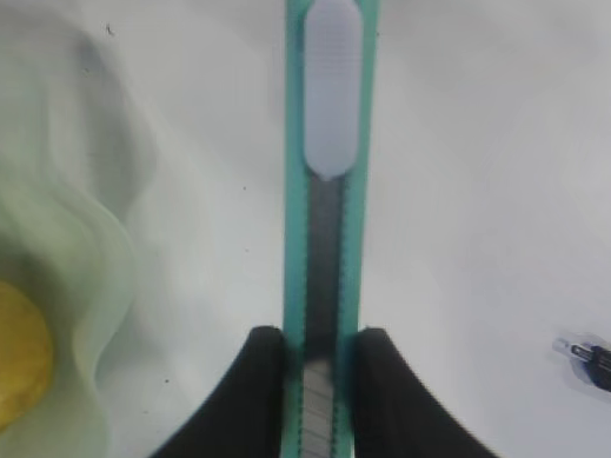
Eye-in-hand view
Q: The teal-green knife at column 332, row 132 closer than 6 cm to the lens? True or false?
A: false
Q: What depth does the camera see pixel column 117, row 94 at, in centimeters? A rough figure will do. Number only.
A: 25
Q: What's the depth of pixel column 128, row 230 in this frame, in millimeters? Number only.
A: 255
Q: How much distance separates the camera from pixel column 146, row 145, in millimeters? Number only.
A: 250
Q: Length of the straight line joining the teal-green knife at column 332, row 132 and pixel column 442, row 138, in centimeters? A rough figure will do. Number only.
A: 16
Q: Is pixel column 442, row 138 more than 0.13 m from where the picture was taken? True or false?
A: true
